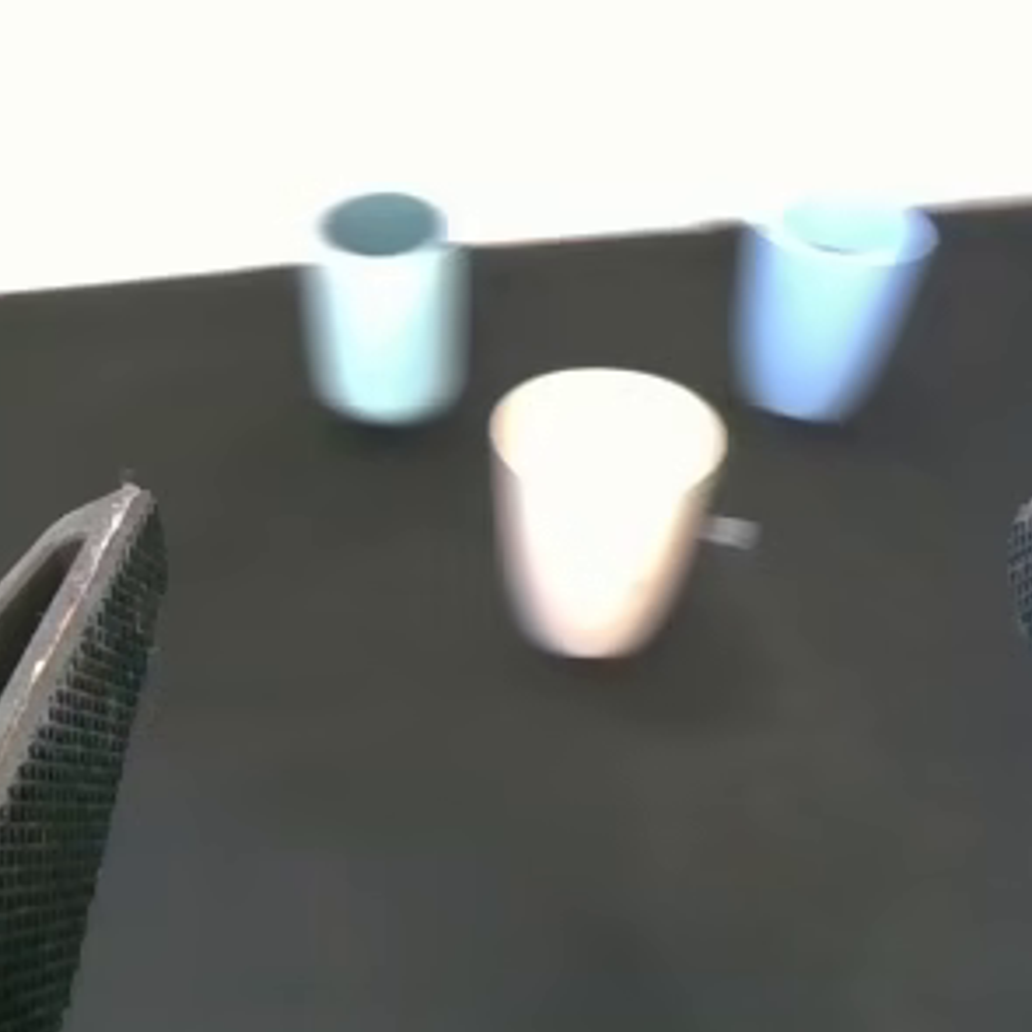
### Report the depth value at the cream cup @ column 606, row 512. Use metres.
0.413 m

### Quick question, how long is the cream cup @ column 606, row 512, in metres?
0.117 m

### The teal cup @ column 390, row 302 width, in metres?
0.078 m

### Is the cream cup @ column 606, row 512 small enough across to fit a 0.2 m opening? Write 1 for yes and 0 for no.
1

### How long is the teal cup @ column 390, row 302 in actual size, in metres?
0.116 m

